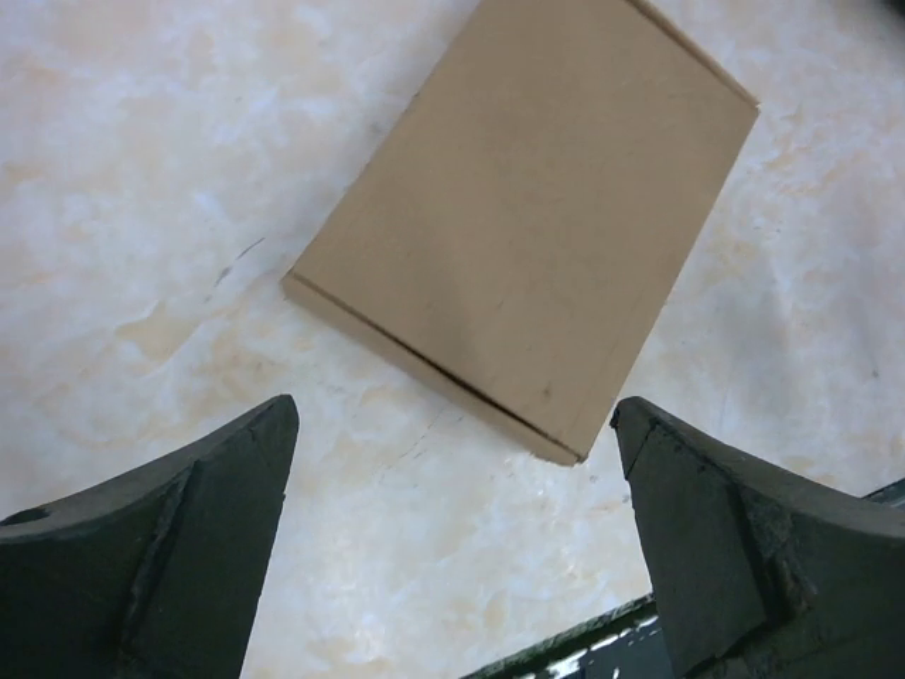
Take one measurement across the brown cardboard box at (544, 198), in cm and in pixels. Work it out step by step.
Actual size ≈ 17.5 cm
Opposite edges: (407, 111), (673, 280)
Apparent size = √((673 - 407)² + (280 - 111)²) = 315 px
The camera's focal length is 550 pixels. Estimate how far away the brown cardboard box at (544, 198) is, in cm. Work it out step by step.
Distance from the camera = focal length × actual size / apparent size = 550 × 17.5 / 315 = 30.6 cm
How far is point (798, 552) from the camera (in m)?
0.071
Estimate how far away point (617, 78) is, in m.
0.322
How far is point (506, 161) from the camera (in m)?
0.297
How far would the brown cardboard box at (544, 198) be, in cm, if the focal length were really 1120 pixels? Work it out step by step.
Distance from the camera = focal length × actual size / apparent size = 1120 × 17.5 / 315 = 62.2 cm
